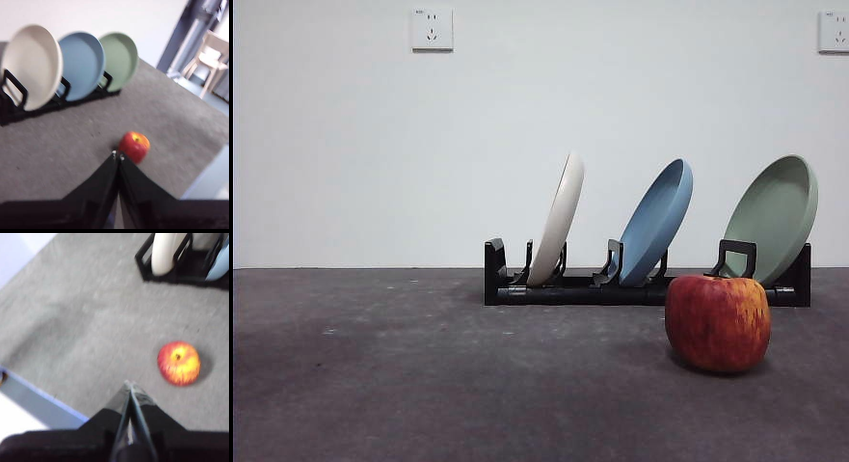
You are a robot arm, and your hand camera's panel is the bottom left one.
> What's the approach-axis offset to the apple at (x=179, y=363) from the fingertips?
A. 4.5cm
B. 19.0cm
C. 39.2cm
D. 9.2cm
B.
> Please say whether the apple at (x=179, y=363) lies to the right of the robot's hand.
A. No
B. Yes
B.
